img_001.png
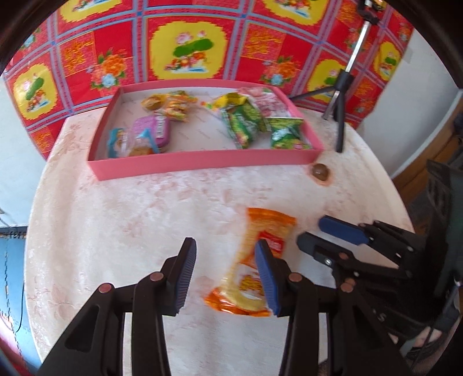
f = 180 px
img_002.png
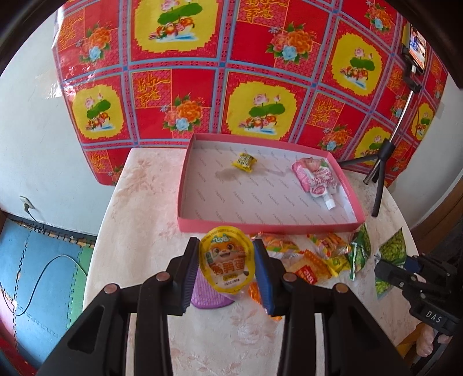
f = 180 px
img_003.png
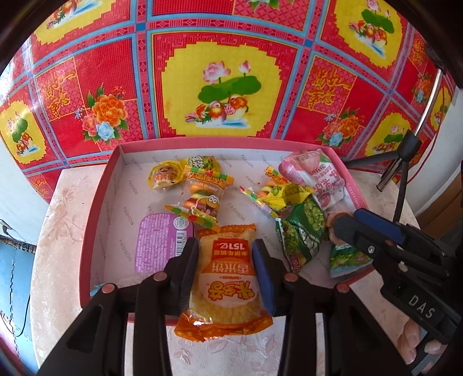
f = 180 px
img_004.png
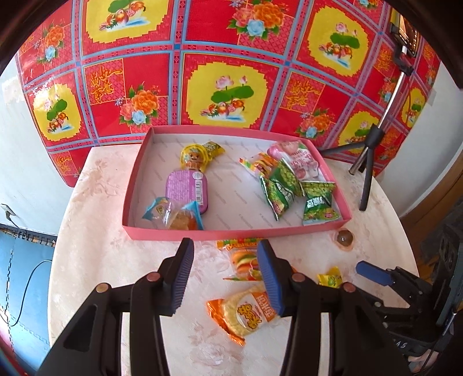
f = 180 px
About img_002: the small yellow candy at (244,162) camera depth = 27.4 cm
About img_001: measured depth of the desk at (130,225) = 14.4 cm
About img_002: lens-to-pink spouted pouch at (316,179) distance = 25.7 cm
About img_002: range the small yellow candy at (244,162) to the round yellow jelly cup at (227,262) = 19.3 cm
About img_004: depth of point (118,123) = 22.6 cm
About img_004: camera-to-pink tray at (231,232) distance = 16.4 cm
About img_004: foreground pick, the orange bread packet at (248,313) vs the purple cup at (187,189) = the orange bread packet
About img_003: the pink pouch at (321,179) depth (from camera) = 17.5 cm
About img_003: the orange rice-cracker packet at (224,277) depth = 9.5 cm
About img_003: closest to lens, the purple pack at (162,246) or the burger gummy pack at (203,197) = the purple pack
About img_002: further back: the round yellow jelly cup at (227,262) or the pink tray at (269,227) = the pink tray
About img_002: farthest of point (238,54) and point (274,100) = point (274,100)
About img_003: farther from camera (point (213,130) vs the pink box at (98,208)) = point (213,130)
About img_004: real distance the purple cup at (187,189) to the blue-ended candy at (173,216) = 4.9 cm
